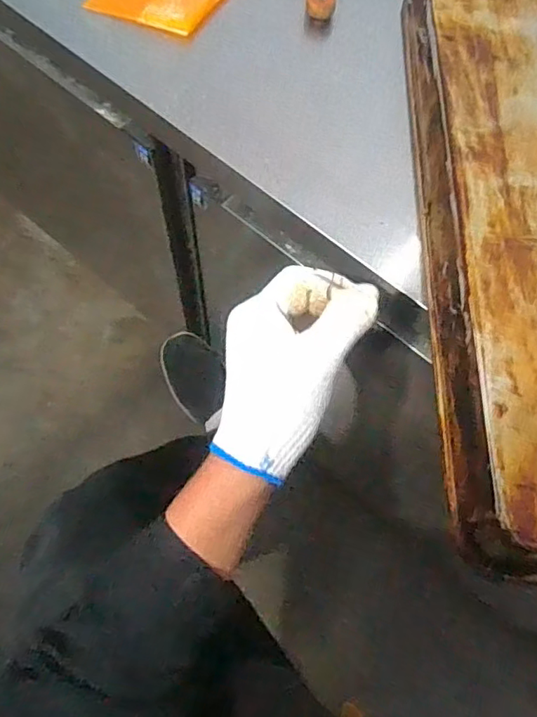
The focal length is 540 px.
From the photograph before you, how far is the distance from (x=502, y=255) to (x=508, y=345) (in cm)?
7.4

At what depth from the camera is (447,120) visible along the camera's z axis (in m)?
0.44

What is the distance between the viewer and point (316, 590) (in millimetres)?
1066

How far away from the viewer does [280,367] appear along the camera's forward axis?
34.3 centimetres

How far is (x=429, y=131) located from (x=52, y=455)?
3.241 ft

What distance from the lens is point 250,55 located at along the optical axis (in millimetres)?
525

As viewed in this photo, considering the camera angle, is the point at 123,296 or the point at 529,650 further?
the point at 123,296

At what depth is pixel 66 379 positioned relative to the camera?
1213 millimetres

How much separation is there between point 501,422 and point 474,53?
0.36 m

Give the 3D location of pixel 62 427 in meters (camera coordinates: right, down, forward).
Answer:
(-0.419, 0.132, 1.184)

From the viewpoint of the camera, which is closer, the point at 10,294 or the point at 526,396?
the point at 526,396

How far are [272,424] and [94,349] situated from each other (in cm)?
97.5

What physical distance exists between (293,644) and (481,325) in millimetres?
876

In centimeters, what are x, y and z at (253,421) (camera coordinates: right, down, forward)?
(-0.8, 3.7, 34.4)

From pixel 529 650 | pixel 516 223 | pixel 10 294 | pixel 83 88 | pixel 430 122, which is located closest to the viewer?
pixel 516 223

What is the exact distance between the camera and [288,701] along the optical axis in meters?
0.48

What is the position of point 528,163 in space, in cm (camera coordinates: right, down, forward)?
(21.8, -16.3, 42.1)

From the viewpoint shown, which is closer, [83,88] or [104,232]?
[83,88]

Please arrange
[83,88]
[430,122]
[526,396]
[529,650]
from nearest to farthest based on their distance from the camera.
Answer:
[526,396] < [430,122] < [83,88] < [529,650]

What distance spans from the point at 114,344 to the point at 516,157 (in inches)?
38.86

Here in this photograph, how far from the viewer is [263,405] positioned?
344 millimetres

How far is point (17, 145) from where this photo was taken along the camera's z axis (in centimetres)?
129.1

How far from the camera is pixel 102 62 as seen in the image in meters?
0.50
